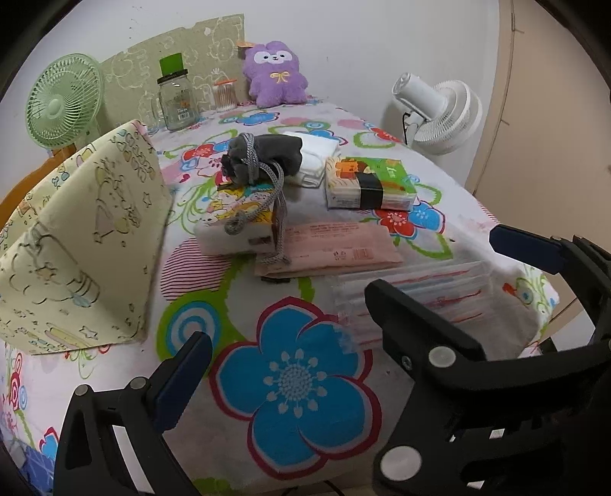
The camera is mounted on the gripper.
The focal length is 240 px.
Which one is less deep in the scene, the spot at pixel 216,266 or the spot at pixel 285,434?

The spot at pixel 285,434

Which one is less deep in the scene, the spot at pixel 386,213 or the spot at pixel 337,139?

The spot at pixel 386,213

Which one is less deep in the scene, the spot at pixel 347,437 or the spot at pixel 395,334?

The spot at pixel 395,334

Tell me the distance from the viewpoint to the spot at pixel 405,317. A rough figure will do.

7 centimetres

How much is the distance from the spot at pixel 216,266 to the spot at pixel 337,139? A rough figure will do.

24 centimetres

